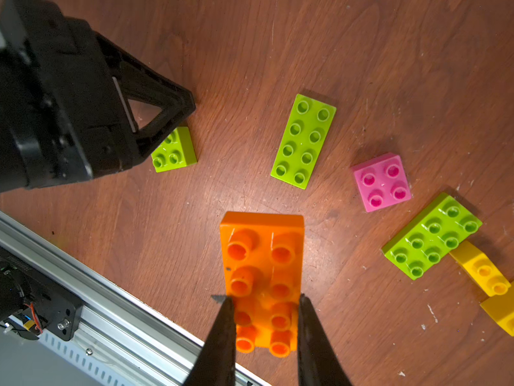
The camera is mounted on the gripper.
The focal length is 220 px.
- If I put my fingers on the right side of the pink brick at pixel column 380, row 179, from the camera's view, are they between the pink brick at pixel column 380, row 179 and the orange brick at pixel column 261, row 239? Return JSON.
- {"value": "no"}
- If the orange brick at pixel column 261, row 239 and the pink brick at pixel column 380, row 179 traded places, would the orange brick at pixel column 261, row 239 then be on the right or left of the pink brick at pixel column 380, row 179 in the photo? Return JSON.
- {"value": "right"}
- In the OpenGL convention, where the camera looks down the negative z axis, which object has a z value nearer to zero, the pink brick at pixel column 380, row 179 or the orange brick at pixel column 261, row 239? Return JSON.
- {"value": "the orange brick"}
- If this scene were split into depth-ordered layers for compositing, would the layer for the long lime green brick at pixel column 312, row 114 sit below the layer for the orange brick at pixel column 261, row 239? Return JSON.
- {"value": "yes"}
